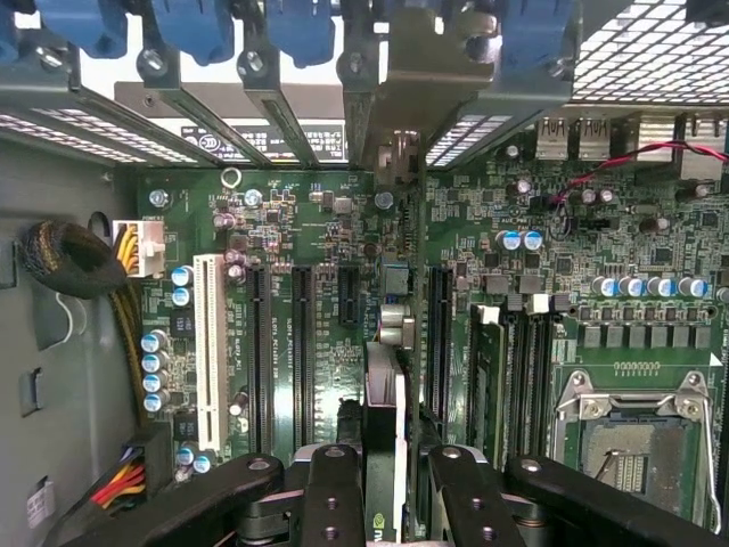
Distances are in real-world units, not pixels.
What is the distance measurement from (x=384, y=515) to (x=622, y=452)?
5.84 inches

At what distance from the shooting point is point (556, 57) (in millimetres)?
86

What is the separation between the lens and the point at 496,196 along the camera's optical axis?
0.202m

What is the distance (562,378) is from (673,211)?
0.303 feet

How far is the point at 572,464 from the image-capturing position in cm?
21.3

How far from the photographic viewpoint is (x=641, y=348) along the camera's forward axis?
8.23 inches

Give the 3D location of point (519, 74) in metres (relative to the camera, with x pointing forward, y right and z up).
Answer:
(0.091, 0.032, 0.042)

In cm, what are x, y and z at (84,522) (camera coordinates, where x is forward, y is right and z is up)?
(15.7, -9.9, -8.6)

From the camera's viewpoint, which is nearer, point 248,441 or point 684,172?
point 684,172

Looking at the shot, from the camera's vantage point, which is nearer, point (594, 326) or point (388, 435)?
point (388, 435)

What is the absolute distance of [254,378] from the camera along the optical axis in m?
0.206

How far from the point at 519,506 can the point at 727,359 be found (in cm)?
18.2

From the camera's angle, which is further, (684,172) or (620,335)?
(620,335)

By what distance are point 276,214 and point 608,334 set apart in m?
0.159

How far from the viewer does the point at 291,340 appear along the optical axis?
0.675 ft

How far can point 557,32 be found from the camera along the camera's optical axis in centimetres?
7.9

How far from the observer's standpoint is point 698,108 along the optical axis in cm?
16.4
